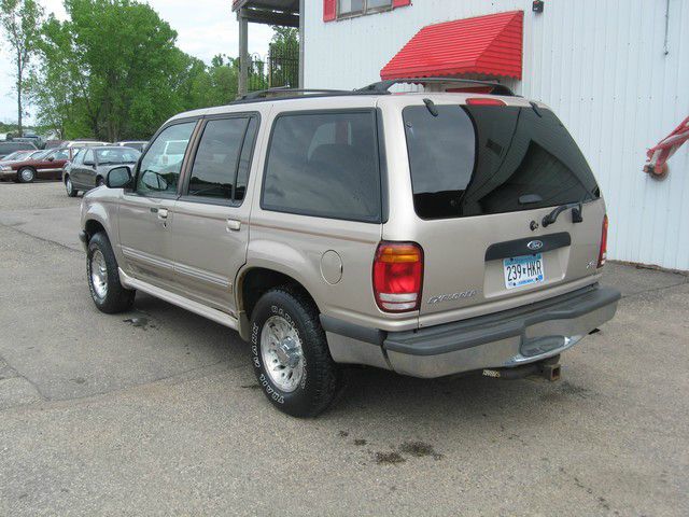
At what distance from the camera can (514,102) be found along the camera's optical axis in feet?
12.9

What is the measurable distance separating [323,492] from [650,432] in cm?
201

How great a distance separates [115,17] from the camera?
5012 cm

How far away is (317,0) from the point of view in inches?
545

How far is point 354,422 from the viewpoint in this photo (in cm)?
396

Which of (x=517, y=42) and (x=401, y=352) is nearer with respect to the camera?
(x=401, y=352)

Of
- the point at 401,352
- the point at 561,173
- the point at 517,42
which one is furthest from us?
the point at 517,42

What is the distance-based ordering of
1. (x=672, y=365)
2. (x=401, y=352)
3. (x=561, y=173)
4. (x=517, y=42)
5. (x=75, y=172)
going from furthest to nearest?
(x=75, y=172) > (x=517, y=42) > (x=672, y=365) > (x=561, y=173) > (x=401, y=352)

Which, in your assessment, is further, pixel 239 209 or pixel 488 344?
pixel 239 209

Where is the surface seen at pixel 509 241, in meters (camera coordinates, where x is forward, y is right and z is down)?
(3.59, 0.90, -0.09)

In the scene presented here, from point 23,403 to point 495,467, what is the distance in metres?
2.99

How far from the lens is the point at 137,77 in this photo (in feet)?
173

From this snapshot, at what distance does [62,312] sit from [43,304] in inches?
20.5

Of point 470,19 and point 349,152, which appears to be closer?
point 349,152

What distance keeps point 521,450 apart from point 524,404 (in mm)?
663

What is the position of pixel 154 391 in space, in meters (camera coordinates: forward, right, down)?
(4.46, -1.29, 0.90)

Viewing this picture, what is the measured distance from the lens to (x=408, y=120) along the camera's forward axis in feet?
11.2

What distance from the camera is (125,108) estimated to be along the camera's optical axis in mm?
53219

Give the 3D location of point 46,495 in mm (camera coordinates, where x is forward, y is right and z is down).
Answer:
(3176, -1436, 1145)

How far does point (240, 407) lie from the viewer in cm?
419

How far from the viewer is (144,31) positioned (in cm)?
5144

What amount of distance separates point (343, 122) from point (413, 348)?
132 centimetres

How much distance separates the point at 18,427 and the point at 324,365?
6.16 feet
